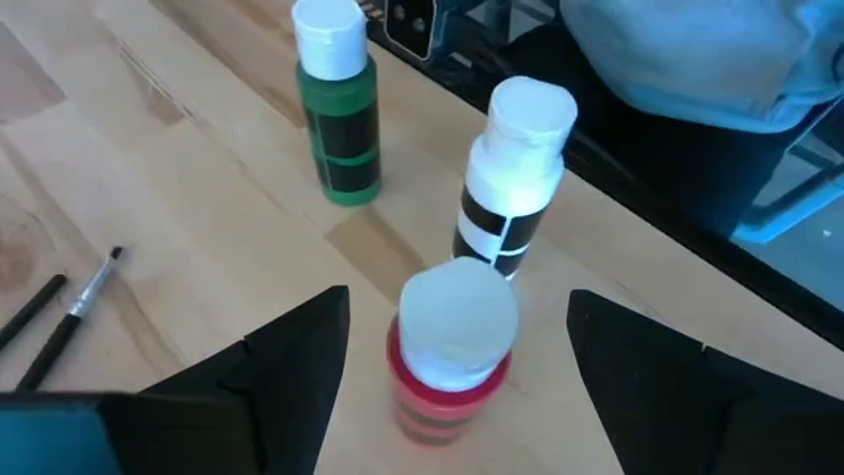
Q1. How far are the tips of the gripper jaws from the green bottle @ (335, 67)?
A) 18.6 cm B) 10.8 cm
A1. B

Q2. Hey, is the hand aimed at the white bottle @ (514, 172) to within about 2 cm?
A) No B) Yes
A2. A

Q3. Based on the wrist camera image, which vertical direction must the end effector shift to point directly at the white cap @ (330, 20)?
A) up B) down
A3. A

Q4. How much farther forward along the gripper's pointing direction is the white cap @ (330, 20) than the fingertips?
A) 4.5 cm B) 7.1 cm
A4. B

Q5. sideways move needed to align with the white cap @ (330, 20)?
A) left by 4.4 cm B) right by 4.4 cm
A5. A

Q6. Ignoring left-right and up-down, how far ahead of the fingers along the approach axis is the white bottle @ (514, 172)?
A) 15.6 cm B) 4.3 cm C) 10.1 cm D) 6.6 cm
A6. B

